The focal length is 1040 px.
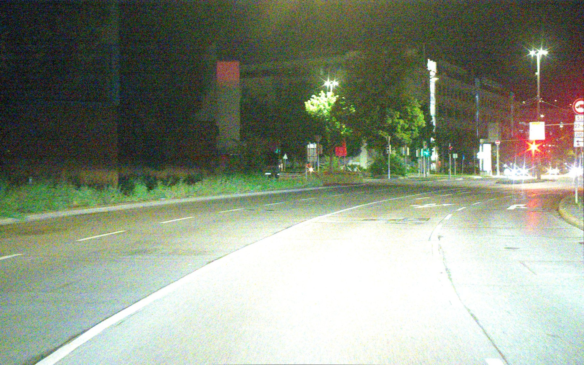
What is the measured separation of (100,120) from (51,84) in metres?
9.62

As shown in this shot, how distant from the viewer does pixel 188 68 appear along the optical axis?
188ft

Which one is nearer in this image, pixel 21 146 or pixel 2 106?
pixel 2 106

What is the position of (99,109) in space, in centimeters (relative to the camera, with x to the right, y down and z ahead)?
(-888, -319, 4865)

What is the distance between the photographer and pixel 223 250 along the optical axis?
18534 mm

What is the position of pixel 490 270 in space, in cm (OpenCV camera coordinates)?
(297, 135, 1539)

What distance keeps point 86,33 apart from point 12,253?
20.7 m

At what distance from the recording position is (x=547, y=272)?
49.6 feet

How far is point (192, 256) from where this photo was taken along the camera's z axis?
666 inches

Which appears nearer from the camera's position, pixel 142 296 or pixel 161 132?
pixel 142 296

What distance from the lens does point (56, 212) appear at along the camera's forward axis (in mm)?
27614

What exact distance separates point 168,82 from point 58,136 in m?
10.8

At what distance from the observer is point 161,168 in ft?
224

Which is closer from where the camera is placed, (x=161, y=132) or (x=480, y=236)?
(x=480, y=236)

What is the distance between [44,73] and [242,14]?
951 inches

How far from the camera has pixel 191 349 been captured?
870cm

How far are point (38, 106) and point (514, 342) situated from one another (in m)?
40.3

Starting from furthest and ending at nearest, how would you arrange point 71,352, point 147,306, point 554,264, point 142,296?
point 554,264 → point 142,296 → point 147,306 → point 71,352

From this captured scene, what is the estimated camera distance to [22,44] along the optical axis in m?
35.7

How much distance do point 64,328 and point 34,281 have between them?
3839 millimetres

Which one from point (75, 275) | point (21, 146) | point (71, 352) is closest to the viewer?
point (71, 352)

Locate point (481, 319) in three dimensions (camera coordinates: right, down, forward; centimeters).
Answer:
(191, 140, 1038)

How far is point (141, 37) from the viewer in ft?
185
